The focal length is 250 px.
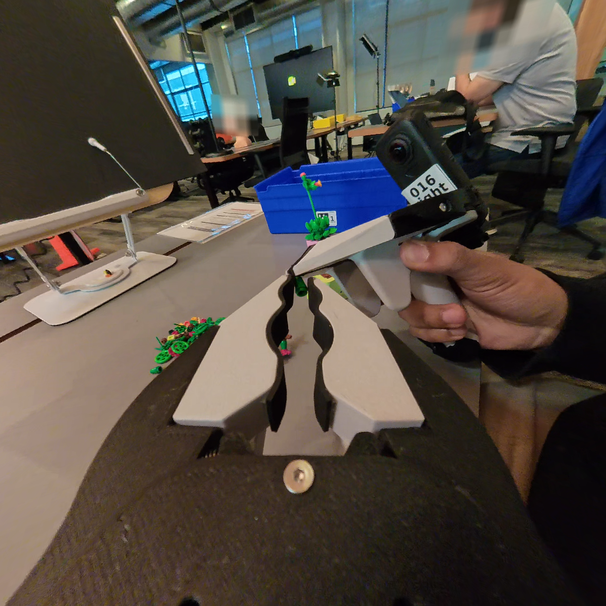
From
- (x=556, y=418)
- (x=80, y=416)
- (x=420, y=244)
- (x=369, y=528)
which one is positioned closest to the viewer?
(x=369, y=528)

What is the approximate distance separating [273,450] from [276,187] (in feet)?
1.491

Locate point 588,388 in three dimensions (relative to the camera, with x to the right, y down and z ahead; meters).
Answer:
(0.220, 0.066, 0.196)

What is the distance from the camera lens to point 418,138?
0.664 ft

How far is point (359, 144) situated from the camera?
495.1cm

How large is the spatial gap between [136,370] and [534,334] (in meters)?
0.365

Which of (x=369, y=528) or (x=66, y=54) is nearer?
(x=369, y=528)

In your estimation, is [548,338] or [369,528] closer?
[369,528]

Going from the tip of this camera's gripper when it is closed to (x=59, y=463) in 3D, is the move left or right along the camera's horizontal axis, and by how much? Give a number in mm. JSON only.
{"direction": "left", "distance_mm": 201}

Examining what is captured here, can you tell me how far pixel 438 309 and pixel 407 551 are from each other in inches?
6.72

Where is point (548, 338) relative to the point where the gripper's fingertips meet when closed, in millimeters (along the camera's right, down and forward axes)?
(163, 38, 16)

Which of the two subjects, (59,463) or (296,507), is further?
(59,463)

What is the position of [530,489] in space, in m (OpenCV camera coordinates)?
(0.150, 0.123, 0.168)

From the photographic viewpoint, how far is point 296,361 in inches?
10.39

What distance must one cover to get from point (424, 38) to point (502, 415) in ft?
23.935

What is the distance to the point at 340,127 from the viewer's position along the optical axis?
11.690 feet

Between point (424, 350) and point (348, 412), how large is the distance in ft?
0.699

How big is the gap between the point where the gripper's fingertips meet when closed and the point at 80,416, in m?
0.265

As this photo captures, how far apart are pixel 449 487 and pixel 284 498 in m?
0.032

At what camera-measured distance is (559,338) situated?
16.4 cm

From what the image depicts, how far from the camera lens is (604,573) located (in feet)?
0.405

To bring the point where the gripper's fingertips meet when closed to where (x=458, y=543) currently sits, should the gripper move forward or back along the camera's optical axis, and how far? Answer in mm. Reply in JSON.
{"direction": "back", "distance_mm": 111}

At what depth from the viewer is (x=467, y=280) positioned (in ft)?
0.565

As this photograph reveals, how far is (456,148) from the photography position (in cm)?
153.2

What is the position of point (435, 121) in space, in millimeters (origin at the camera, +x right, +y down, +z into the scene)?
(679, -928, 1304)

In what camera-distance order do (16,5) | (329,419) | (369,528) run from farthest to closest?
(16,5) → (329,419) → (369,528)

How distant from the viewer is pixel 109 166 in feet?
1.278
